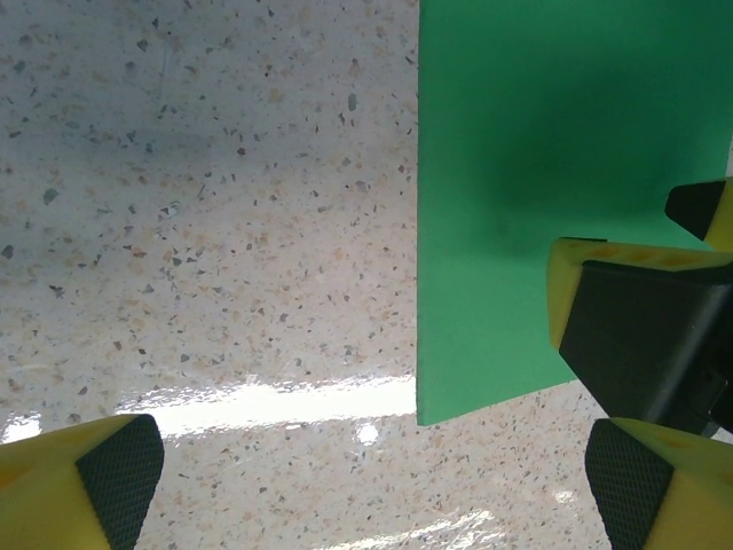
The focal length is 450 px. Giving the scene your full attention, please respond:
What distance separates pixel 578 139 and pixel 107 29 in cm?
18.1

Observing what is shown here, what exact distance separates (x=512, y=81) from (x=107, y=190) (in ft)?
0.493

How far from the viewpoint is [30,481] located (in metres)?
0.064

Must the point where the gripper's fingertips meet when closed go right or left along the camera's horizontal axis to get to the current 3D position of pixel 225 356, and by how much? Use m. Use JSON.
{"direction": "left", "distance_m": 0.049}

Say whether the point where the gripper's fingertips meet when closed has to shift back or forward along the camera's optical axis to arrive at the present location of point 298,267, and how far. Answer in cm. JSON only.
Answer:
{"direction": "forward", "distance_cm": 6.3}

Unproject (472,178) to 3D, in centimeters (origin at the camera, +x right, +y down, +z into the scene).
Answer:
(4.2, -3.8, 17.7)

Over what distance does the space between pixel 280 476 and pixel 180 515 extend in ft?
0.120

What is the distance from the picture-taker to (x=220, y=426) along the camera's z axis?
0.156m

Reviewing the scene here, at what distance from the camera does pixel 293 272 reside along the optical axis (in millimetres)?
155

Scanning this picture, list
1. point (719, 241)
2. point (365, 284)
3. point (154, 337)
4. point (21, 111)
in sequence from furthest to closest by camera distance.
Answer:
1. point (719, 241)
2. point (365, 284)
3. point (154, 337)
4. point (21, 111)

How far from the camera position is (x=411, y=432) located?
0.192m

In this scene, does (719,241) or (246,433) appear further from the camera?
(719,241)

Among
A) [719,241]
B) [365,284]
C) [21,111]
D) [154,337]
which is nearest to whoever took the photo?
[21,111]

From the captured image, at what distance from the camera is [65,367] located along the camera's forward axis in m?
0.133

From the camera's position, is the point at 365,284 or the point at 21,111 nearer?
the point at 21,111

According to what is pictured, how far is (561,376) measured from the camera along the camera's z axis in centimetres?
22.3

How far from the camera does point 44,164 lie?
120 mm

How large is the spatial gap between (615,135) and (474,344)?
11.6cm

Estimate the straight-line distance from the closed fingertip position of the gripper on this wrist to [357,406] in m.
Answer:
0.087

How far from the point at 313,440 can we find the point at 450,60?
15.2cm

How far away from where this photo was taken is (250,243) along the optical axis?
147mm

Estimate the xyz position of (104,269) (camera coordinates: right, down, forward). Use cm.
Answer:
(-7.8, -0.1, 13.1)

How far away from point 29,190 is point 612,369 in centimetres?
17.7

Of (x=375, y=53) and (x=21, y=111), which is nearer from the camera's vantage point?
(x=21, y=111)

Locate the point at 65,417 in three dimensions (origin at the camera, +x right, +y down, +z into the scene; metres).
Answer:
(-0.092, 0.044, 0.135)

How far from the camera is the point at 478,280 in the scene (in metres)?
0.189

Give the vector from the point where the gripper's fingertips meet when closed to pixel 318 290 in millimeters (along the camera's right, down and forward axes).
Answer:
(-18, -28, 68)
